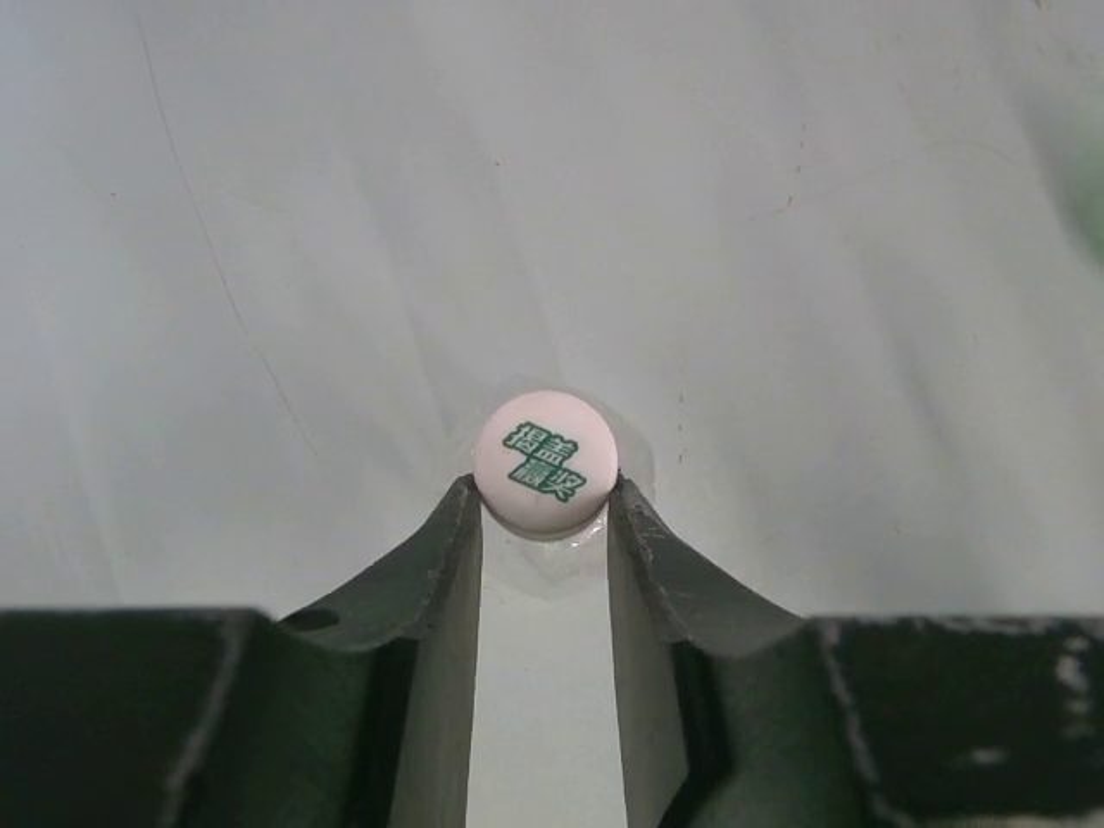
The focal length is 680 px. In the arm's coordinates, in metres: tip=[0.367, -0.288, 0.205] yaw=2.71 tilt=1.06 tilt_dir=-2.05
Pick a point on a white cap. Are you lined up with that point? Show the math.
White cap: at (545, 449)
Going straight down, the gripper lands at: (549, 498)
Offset right in the image ~ -0.002 m
Offset up in the image ~ 0.009 m
Image right, in the arm's axes = (cos(yaw), sin(yaw)) = (cos(2.71), sin(2.71)) = (-0.908, 0.418)
Image up, in the arm's axes = (-sin(yaw), cos(yaw)) = (-0.418, -0.908)
Move = offset right * image right + offset up * image up = -0.002 * (-0.908, 0.418) + 0.009 * (-0.418, -0.908) = (-0.002, -0.009) m
Target = tip + move = (0.367, -0.288) + (-0.002, -0.009) = (0.365, -0.297) m
Distance to move = sqrt((-0.002)**2 + (-0.009)**2) = 0.009 m
Lined up (within 0.02 m)? 0.009 < 0.02, so yes
